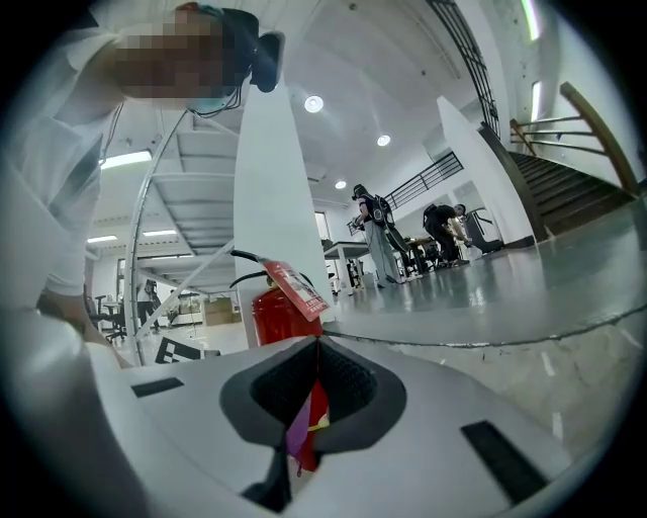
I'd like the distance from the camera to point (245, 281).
Roughly 336 millimetres.

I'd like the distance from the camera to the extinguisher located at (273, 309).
Roughly 235 millimetres.

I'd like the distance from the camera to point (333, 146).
Roughly 4806 millimetres.

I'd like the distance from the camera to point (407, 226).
Roughly 5480 millimetres.

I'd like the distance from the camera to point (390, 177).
Roughly 5721 millimetres.

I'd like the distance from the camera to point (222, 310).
Roughly 1834 millimetres.

